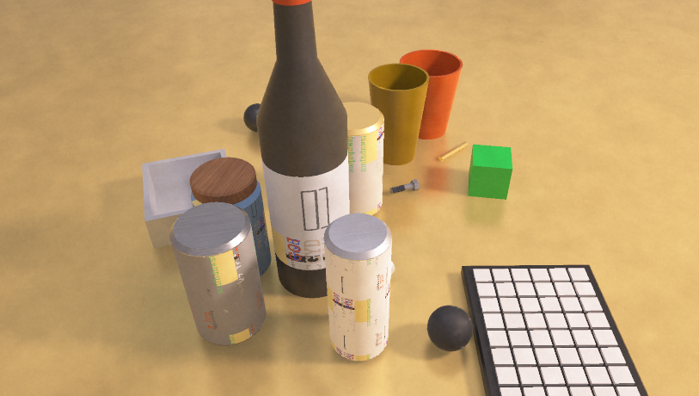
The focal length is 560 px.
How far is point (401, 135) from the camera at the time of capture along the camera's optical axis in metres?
0.694

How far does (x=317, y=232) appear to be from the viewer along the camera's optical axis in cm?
50.2

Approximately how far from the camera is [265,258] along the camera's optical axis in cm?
56.8

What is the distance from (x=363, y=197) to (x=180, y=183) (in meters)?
0.240

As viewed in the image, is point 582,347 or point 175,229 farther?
point 582,347

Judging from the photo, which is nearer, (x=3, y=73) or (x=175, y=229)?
(x=175, y=229)

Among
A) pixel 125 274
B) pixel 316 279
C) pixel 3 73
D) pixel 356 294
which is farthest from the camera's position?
pixel 3 73

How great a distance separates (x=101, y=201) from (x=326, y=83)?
38.3 centimetres

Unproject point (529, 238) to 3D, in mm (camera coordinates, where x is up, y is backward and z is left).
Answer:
(-44, -617, -199)

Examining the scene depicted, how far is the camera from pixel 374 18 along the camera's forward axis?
3.686 feet

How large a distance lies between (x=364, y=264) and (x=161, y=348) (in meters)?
0.225

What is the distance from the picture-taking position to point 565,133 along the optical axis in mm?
780

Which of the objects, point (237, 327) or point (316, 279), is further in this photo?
point (316, 279)

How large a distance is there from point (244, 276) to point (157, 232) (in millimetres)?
181

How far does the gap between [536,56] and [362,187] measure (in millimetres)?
534

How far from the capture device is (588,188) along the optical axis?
68.4 centimetres

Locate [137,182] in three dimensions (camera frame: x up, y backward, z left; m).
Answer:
(0.020, -0.711, 0.270)

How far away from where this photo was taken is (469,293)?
53.8cm

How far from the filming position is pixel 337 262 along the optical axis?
422mm

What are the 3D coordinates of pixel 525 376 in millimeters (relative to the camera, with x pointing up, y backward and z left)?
(-148, -463, -147)

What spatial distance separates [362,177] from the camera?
0.604m

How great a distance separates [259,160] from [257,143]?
0.139 ft

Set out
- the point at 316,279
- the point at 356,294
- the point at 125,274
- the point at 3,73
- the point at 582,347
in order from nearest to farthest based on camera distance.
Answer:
the point at 356,294, the point at 582,347, the point at 316,279, the point at 125,274, the point at 3,73
